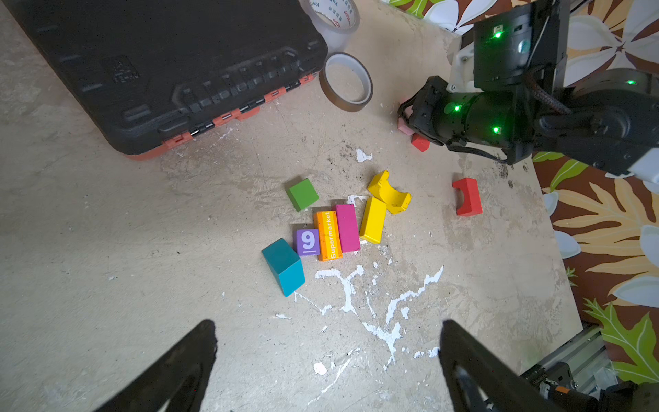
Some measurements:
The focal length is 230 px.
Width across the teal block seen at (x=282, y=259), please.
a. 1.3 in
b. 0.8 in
a

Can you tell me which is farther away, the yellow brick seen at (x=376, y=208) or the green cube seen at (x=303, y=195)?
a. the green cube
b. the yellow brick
b

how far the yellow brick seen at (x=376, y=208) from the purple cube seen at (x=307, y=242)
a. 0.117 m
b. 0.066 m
a

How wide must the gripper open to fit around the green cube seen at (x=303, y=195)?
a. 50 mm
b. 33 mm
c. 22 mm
b

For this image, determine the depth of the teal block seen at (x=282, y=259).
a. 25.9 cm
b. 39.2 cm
a

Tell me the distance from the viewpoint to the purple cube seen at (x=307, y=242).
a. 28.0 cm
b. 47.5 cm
a

